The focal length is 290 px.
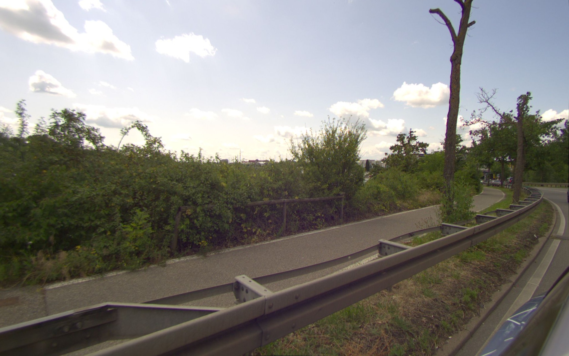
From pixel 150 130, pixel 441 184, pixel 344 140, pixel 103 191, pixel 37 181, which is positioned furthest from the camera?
pixel 441 184

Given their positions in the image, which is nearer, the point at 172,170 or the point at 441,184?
the point at 172,170

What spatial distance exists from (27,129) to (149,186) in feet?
5.87

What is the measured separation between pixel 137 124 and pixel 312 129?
428cm

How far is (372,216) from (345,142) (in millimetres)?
2419

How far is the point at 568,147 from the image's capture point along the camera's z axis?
154ft

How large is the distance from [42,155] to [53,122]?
1.99 feet

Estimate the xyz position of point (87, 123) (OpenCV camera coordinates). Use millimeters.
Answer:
(-3585, -906, 5448)

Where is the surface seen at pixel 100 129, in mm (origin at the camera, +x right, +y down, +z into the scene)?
(-3492, -833, 5700)

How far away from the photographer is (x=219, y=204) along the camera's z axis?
5001 mm

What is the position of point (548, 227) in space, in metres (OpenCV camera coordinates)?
(7.82, 1.47, 8.57)

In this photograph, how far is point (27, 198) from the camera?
3.57 m

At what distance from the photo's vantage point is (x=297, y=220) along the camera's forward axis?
856 centimetres

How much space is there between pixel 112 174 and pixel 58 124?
3.95 ft

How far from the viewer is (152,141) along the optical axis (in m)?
6.15

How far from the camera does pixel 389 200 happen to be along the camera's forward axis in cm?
1067

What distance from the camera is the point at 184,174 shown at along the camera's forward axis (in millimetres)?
5042

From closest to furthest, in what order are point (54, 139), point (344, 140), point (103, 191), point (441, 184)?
point (103, 191), point (54, 139), point (344, 140), point (441, 184)

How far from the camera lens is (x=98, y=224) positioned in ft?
13.5

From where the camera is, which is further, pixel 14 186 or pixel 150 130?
pixel 150 130

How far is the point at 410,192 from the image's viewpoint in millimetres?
12323

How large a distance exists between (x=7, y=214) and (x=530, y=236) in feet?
32.0

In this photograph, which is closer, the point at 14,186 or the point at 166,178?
the point at 14,186
